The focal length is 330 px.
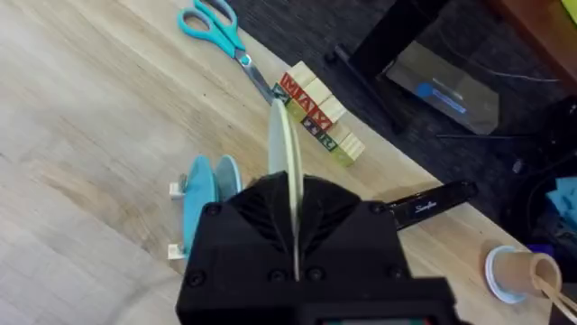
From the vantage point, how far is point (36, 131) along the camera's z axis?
35.7 centimetres

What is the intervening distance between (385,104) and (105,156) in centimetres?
141.6

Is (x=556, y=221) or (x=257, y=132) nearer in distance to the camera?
(x=257, y=132)

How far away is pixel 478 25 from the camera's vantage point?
2205mm

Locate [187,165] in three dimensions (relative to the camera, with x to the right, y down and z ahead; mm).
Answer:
(-128, 10, 399)

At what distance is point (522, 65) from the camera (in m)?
2.228

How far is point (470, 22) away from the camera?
86.32 inches

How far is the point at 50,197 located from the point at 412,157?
1.566m

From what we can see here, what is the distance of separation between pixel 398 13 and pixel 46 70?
3.851ft

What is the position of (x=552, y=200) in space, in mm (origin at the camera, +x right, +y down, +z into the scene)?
(1252, 209, 1588)

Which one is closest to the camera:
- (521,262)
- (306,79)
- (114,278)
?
(114,278)

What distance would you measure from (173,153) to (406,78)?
151.3 cm

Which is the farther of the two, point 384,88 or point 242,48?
point 384,88

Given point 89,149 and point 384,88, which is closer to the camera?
point 89,149

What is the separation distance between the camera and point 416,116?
1734 mm

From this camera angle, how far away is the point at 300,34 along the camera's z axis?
164.5 cm

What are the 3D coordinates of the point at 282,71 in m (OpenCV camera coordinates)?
(-0.015, -0.126, 0.485)

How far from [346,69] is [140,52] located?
136.0cm

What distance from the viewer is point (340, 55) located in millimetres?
1577

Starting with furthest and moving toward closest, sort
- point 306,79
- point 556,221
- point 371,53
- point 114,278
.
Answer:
point 556,221 → point 371,53 → point 306,79 → point 114,278

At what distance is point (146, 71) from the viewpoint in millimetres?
418

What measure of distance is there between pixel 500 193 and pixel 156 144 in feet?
6.258

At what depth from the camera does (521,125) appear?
2.032 meters
